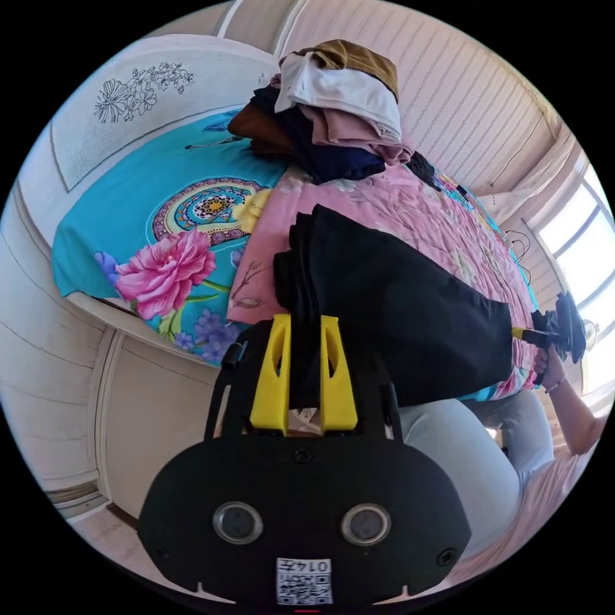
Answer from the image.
depth of the surface at x=357, y=201
Answer in centimeters. Tell me briefly.

31.3 cm from the camera.

Which object has the greater depth, the surface at x=198, y=295 or the surface at x=308, y=208? Answer in a sentence.

The surface at x=308, y=208 is farther.

So how far away from us is the surface at x=266, y=392 in this picture? Answer in centimeters. Tell me briefly.

Approximately 7.0 cm.

Which one is more in the foreground, the surface at x=280, y=252 or the surface at x=414, y=236? Answer in a sentence.

The nearer one is the surface at x=280, y=252.

Give me the range from the camera to the surface at x=277, y=240. Answer in centimeters. Answer in a sentence.

I'd estimate 21.9 cm.

